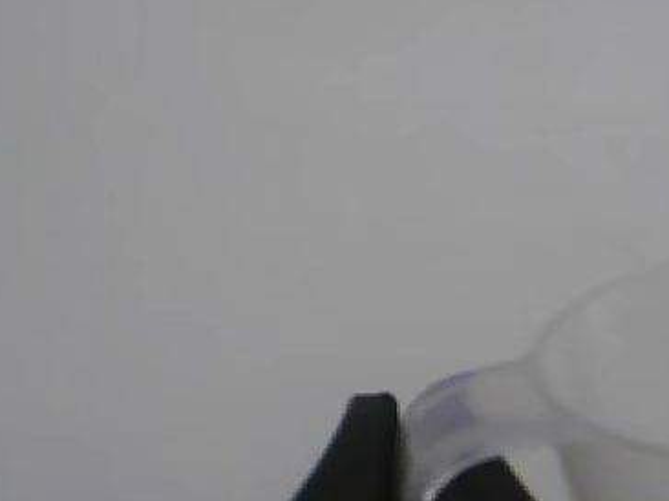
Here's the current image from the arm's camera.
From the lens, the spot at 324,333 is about 42.6 centimetres away.
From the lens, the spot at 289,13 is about 44.4 centimetres away.
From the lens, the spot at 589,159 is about 43.9 centimetres away.
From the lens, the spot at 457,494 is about 9.3 centimetres away.
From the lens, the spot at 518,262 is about 42.7 centimetres away.
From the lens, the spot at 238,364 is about 42.4 centimetres away.
